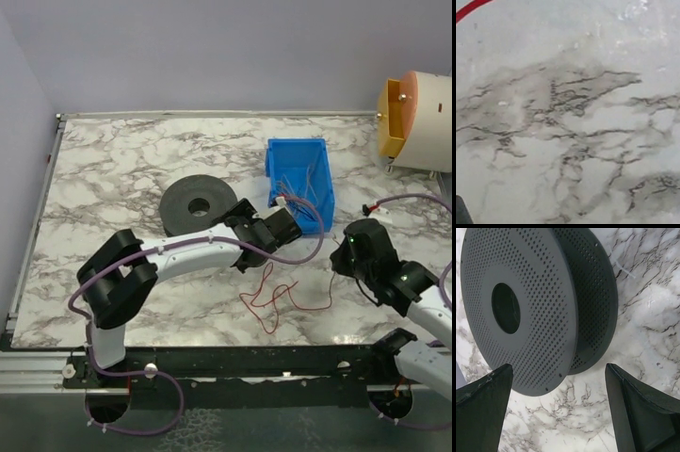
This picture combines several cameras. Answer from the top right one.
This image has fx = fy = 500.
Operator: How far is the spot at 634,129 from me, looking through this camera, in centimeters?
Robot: Around 23.7 cm.
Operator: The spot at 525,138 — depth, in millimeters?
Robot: The camera is 240 mm from the spot at 525,138.
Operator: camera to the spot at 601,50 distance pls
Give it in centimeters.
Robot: Depth: 23.8 cm.
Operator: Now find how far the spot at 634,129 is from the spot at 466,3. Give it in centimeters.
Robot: The distance is about 9.8 cm.
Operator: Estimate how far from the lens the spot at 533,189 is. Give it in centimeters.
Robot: Somewhere near 24.0 cm.
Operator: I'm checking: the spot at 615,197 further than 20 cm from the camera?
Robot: Yes.
